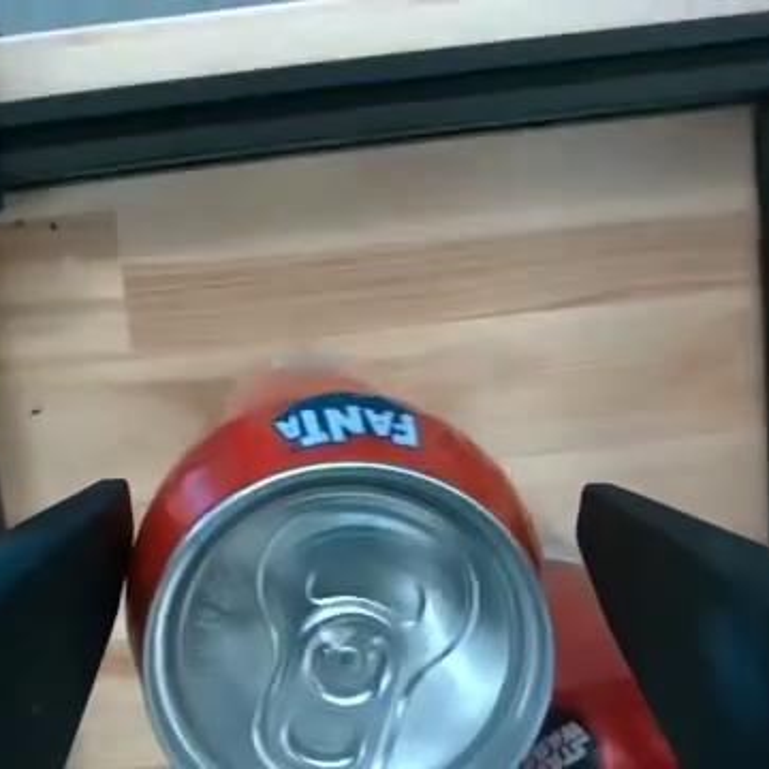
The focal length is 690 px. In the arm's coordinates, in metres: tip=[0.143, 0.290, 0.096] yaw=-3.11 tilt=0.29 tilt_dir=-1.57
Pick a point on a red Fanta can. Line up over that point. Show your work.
Red Fanta can: at (366, 633)
Where the gripper would land: (358, 511)
Offset right in the picture ~ -0.001 m
Offset up in the picture ~ -0.012 m
Picture right, in the arm's axes = (cos(yaw), sin(yaw)) = (cos(-3.11), sin(-3.11)) = (-1.000, -0.032)
Picture up, in the arm's axes = (-sin(yaw), cos(yaw)) = (0.032, -1.000)
Move = offset right * picture right + offset up * picture up = -0.001 * (-1.000, -0.032) + (-0.012) * (0.032, -1.000) = (0.001, 0.012) m
New position = tip + move = (0.143, 0.290) + (0.001, 0.012) = (0.144, 0.302) m
Length of the move = sqrt(0.001**2 + 0.012**2) = 0.012 m
Lined up before moving (within 0.02 m)? 0.012 < 0.02, so yes
